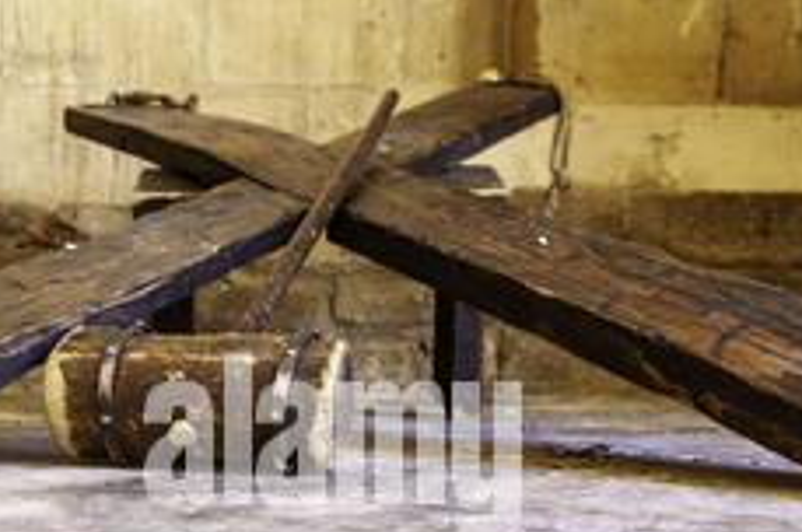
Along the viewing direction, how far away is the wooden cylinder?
1.84 m
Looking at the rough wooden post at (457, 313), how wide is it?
0.07 m
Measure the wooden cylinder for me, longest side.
0.30 m
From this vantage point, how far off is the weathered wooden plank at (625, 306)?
1.95 m
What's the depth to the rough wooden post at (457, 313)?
2.56 m
